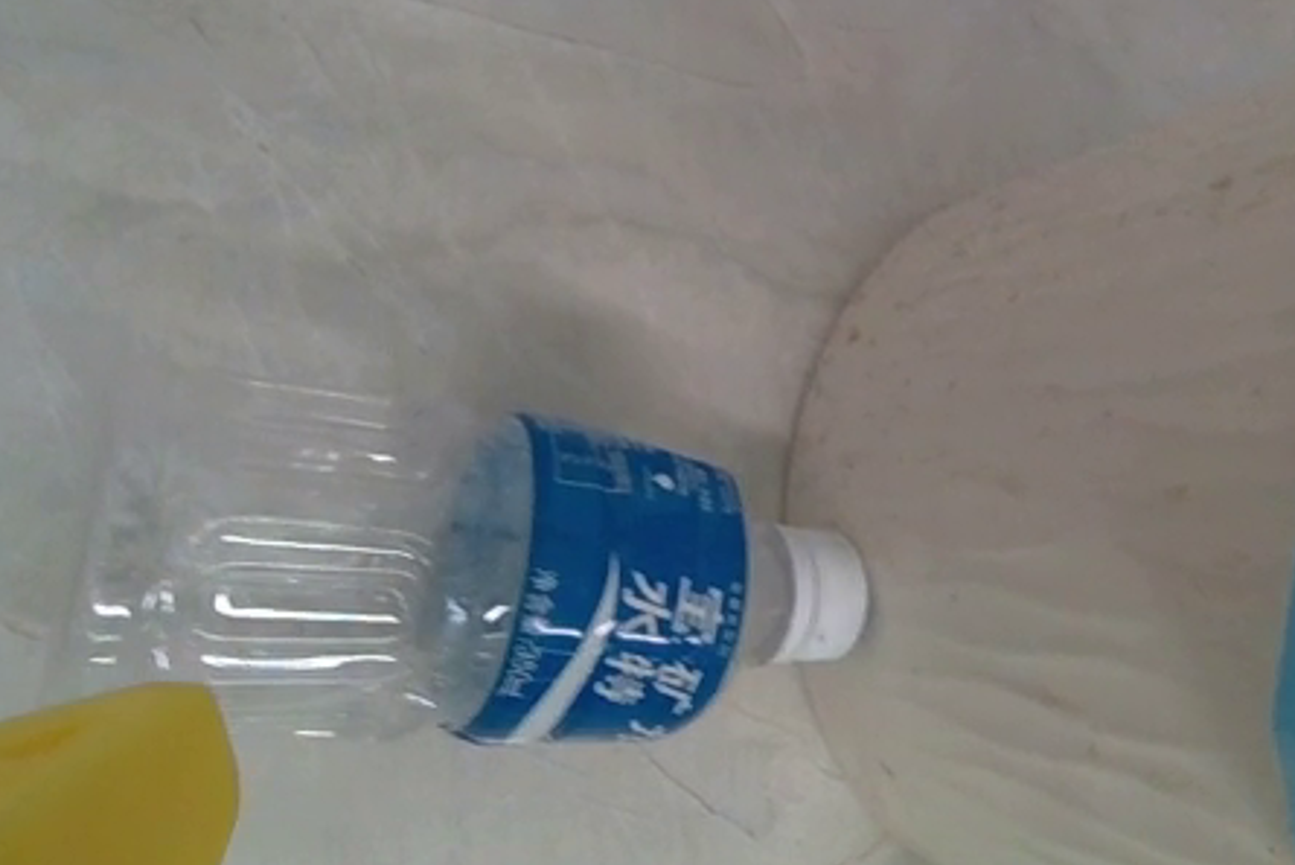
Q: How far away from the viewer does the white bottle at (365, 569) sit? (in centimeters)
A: About 24.9cm
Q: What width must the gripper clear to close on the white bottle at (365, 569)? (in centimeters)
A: About 5.7cm
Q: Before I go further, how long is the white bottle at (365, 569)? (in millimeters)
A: About 160mm
